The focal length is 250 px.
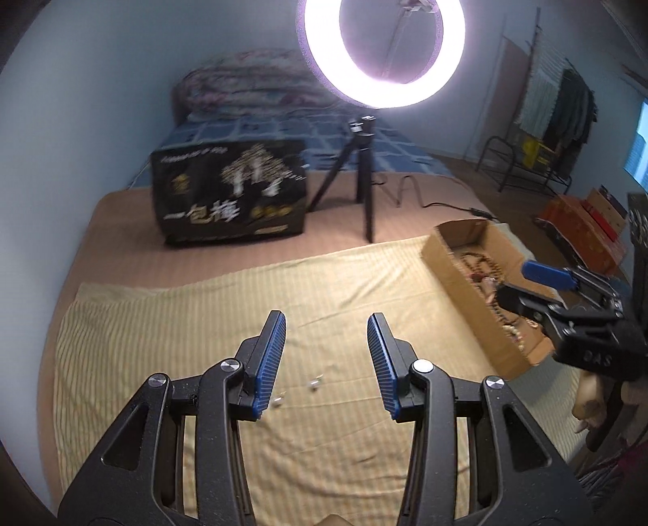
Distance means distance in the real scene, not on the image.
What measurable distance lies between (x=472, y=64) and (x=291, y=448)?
2.29 m

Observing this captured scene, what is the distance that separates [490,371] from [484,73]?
2212mm

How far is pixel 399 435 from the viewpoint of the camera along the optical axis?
20.0cm

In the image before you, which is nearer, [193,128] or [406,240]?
[406,240]

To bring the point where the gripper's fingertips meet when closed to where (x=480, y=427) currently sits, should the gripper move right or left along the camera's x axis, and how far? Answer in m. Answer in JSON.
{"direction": "right", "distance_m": 0.046}

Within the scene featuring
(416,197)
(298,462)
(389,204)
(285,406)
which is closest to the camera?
(298,462)

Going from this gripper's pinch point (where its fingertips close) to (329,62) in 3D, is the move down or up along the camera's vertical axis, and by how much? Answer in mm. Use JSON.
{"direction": "up", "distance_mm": 260}

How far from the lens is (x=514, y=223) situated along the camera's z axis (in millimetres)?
1245

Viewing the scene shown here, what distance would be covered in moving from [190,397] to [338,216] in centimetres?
41.8

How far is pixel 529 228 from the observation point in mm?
1239

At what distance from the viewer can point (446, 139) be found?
68.69 inches

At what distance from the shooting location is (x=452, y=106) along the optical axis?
1.52 metres

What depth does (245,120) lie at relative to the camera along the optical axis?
2.894 feet

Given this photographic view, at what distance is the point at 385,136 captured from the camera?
94.1 cm

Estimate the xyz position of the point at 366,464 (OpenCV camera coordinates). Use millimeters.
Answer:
(41, 205, 178)

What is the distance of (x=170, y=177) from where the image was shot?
29.3 centimetres

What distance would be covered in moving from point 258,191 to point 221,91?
815 millimetres

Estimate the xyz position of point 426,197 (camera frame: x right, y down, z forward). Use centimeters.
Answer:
(24.5, -14.1, 55.6)

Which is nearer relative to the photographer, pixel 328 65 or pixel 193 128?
pixel 328 65

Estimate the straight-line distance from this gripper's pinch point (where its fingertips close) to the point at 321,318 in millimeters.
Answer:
170

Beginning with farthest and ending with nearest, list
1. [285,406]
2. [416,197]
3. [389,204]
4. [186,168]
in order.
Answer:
[416,197], [389,204], [186,168], [285,406]

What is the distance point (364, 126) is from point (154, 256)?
0.38m

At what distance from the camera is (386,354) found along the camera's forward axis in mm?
83

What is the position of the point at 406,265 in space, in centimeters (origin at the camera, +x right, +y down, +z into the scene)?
(12.9, 1.5, 37.6)

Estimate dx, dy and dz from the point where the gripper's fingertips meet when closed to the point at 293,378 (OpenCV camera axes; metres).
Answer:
(-0.032, 0.095, 0.108)

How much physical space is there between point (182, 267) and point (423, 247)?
37.4 cm
